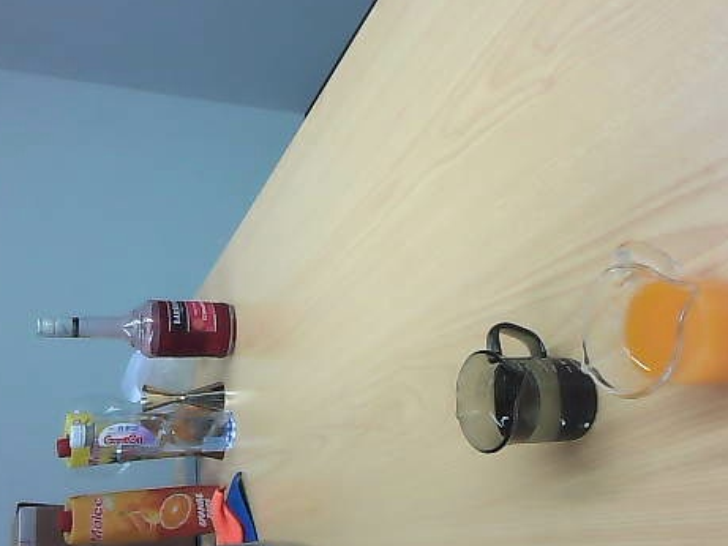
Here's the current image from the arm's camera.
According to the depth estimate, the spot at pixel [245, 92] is 2799 mm from the camera.
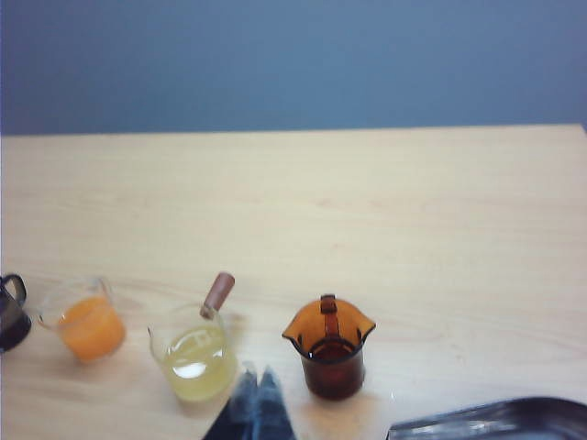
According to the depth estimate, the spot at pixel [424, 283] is 420 mm from the camera.
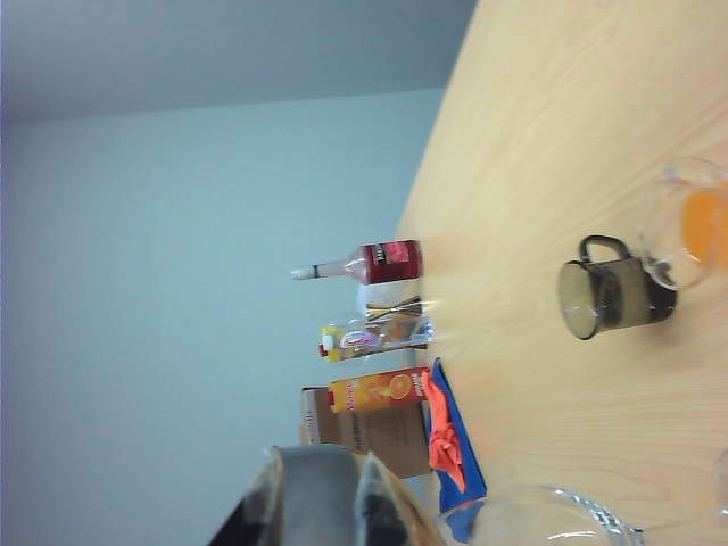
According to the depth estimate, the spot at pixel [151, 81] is 2424 mm from the camera.
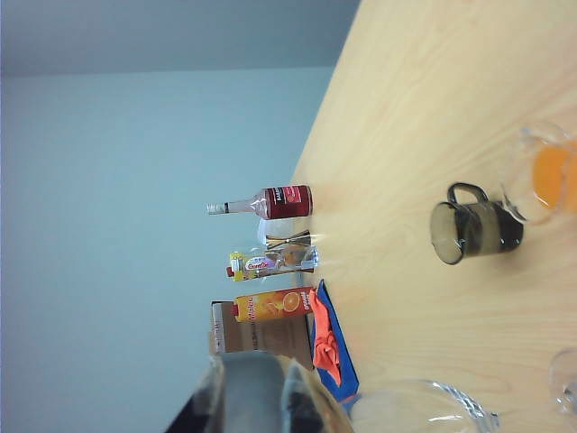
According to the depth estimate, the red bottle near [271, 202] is 1131 mm from the camera.
